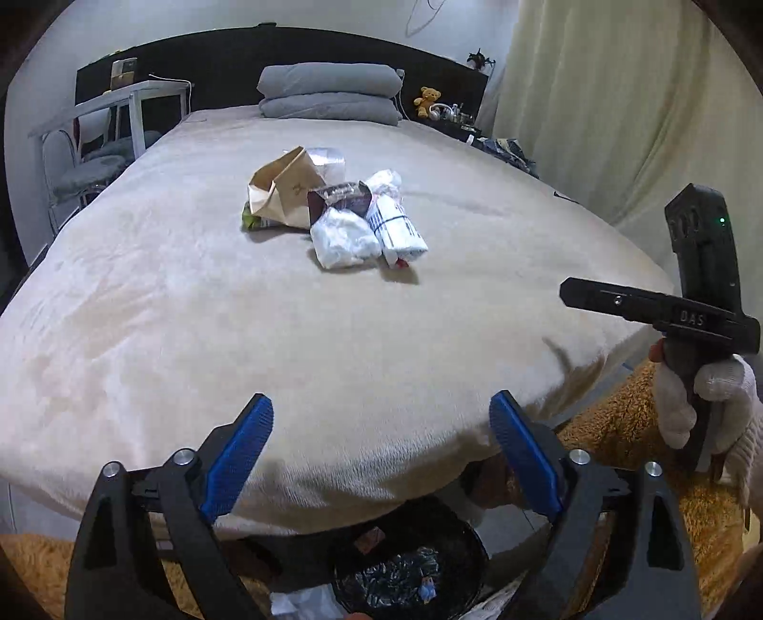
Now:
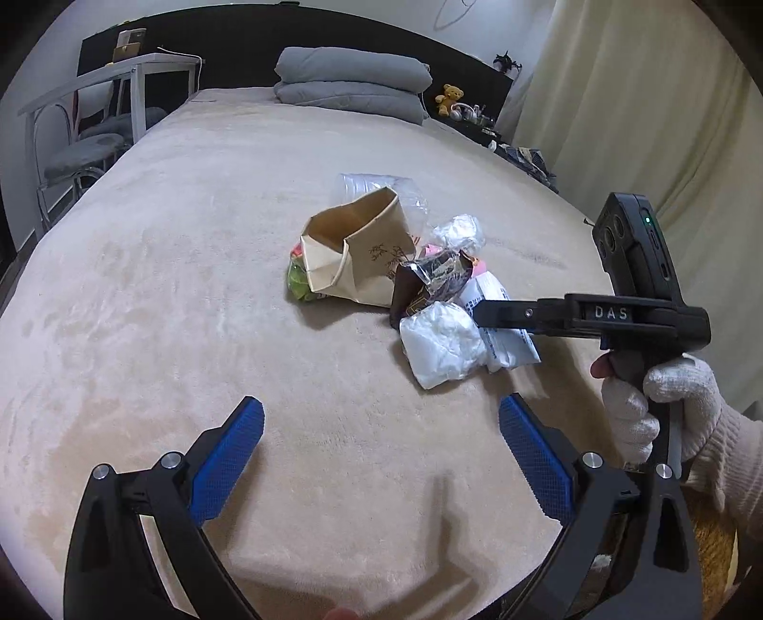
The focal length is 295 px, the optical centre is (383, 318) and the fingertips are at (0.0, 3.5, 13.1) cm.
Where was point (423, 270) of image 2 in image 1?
[324, 191]
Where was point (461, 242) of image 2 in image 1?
[378, 187]
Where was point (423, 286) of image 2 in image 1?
[324, 202]
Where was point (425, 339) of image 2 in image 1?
[320, 230]
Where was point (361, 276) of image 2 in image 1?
[288, 206]
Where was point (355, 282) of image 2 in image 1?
[283, 209]
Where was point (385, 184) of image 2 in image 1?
[314, 151]
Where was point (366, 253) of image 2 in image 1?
[289, 190]
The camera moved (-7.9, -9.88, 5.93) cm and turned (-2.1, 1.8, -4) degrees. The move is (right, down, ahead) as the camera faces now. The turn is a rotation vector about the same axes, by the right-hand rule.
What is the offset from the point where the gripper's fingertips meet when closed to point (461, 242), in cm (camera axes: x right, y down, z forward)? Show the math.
Match in image 1: (378, 187)
Lens distortion: small
Corrected for the turn = (378, 187) rotated by (2.1, -1.8, 4) degrees = (378, 173)
Disparity in x = 378 - 461 = -83 px
Pixels from centre = 378 - 383 = -5 px
Depth = (focal length * move right - pixels from centre * move ahead) / disparity = (295 * (-7.9) - (-5) * 5.93) / (-83) = (-2330.5 - (-29.65)) / (-83) = -2300.85 / (-83) = 27.7 cm
Right of the camera ~ 7.7 cm
Down from the camera ~ -7.4 cm
From the fingertips = (right, down, depth) - fingertips = (7.7, -7.4, 27.7) - (0.0, 3.5, 13.1) = (7.7, -10.9, 14.6) cm
Between the fingers? no
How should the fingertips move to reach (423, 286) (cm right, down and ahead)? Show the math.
Match in image 1: (324, 202)
Lens distortion: too large to triangulate
Depth ~ 18.4 cm
Right of the camera = (x - centre x) * depth / focal length = (423 - 383) * 18.4 / 295 = 2.5 cm
Down from the camera = (y - centre y) * depth / focal length = (286 - 318) * 18.4 / 295 = -2.0 cm
From the fingertips = (right, down, depth) - fingertips = (2.5, -2.0, 18.4) - (0.0, 3.5, 13.1) = (2.5, -5.5, 5.3) cm
Between the fingers? no
